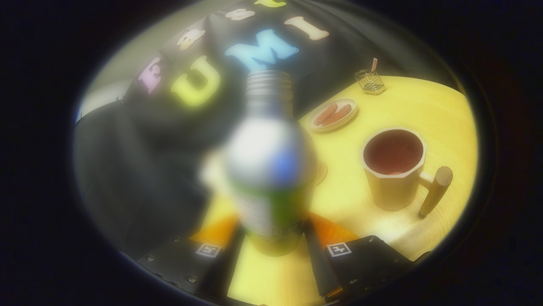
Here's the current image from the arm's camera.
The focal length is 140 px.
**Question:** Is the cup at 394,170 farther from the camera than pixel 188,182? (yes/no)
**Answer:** No.

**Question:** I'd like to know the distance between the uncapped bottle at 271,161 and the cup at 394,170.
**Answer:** About 225 mm.

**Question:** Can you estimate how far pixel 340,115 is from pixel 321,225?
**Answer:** About 433 mm.

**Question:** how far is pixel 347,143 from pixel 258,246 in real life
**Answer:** About 339 mm.

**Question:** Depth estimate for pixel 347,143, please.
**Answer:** About 336 mm.

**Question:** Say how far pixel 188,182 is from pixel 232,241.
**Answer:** About 969 mm.

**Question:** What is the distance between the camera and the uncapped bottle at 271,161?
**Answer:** About 70 mm.

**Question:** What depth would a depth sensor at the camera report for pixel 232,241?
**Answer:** About 84 mm.

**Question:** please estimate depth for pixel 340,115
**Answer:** About 421 mm.

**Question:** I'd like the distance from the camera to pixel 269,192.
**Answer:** About 74 mm.

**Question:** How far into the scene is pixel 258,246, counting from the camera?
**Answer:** About 117 mm.

